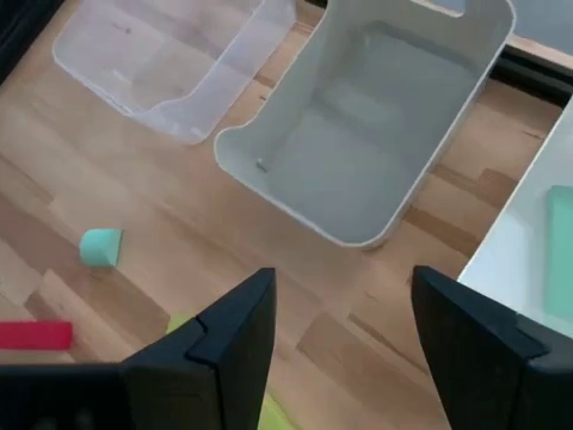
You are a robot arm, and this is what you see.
fingertips to the red bar at (16, 335): 39.2 cm
